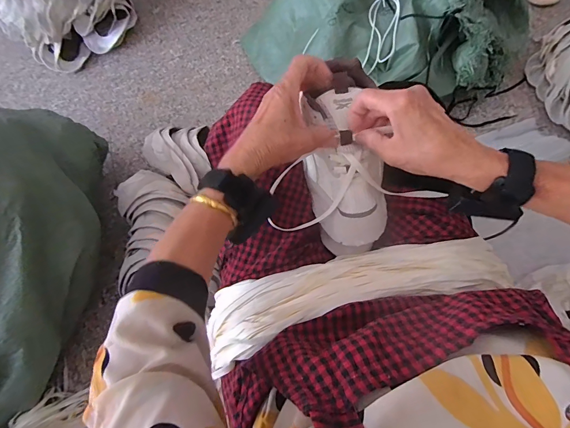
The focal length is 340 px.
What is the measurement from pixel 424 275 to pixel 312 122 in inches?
8.75

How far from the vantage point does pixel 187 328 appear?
28.5 centimetres

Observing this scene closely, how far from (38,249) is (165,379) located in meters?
0.490

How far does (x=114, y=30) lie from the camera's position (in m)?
1.133

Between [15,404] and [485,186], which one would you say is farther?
[15,404]

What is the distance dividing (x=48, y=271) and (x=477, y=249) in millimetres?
689

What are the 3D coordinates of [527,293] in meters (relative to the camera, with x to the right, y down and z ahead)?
(0.224, 0.074, 0.311)

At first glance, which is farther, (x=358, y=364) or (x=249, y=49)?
(x=249, y=49)

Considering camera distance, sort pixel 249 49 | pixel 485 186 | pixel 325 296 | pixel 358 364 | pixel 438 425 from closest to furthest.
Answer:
pixel 438 425 < pixel 358 364 < pixel 485 186 < pixel 325 296 < pixel 249 49

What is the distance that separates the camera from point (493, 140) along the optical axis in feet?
3.016

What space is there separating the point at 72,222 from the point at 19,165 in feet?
0.431

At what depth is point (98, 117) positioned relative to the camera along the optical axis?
104.2cm

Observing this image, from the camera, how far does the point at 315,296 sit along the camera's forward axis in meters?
0.373

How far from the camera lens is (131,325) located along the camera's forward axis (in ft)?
0.852

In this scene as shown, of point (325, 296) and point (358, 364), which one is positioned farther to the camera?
point (325, 296)

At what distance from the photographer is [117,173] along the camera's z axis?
0.959 meters

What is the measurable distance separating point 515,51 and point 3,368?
141.2 cm

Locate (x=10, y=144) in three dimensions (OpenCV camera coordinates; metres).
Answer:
(-0.469, -0.118, 0.576)

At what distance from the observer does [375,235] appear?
415 millimetres

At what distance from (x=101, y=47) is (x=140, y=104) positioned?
0.949ft

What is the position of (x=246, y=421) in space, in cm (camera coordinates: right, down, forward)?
(-3.7, 20.4, 33.2)

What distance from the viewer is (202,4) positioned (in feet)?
4.037

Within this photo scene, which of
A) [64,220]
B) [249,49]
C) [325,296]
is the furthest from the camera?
[249,49]
